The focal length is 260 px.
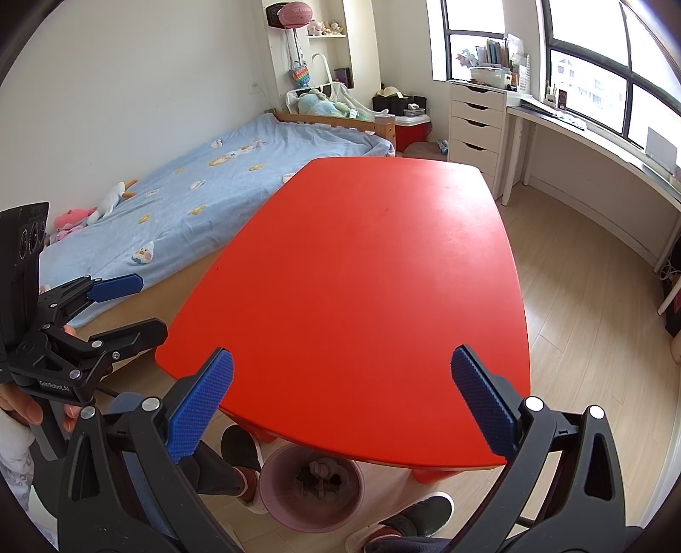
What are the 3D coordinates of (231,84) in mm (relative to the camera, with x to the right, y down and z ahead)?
(-742, -1307, 1315)

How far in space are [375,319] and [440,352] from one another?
3.68 inches

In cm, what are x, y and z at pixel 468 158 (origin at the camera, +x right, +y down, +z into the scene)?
(74.6, -68.6, 128.6)

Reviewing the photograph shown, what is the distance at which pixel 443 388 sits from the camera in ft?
0.825

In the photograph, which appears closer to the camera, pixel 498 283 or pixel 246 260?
pixel 498 283

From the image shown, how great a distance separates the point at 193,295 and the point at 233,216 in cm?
39.3

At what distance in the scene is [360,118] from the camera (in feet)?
4.874

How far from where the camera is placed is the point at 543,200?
1.331 m

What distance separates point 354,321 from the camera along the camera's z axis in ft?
1.089

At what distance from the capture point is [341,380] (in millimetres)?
276

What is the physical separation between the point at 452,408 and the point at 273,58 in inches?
76.34

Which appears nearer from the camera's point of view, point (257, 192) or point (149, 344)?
point (149, 344)

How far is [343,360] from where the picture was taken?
29.4 centimetres

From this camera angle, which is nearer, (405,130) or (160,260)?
(160,260)

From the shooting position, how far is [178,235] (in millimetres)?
658

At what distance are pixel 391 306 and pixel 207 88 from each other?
5.984 ft

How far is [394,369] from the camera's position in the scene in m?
0.278

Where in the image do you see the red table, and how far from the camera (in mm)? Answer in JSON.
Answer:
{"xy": [375, 272], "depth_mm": 390}
